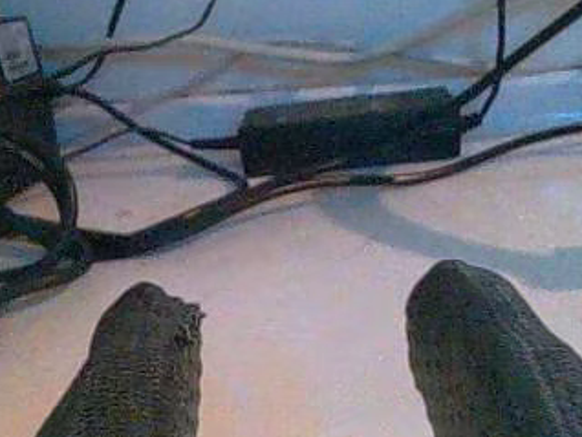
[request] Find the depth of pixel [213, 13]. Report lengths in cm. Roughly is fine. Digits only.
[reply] 49
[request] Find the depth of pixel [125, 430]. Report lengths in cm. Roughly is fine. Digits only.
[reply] 7
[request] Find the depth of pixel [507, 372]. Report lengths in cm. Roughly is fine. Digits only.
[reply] 7
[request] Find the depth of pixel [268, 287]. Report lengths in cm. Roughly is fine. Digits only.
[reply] 33
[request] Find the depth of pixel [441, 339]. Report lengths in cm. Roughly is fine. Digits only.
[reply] 9
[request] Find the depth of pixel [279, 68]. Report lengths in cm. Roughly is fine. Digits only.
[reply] 49
